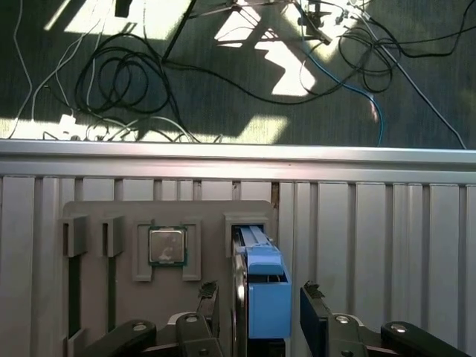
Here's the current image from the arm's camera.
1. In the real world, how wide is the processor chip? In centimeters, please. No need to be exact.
3 cm.
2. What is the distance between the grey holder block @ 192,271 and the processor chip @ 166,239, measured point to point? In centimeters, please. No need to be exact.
4 cm.
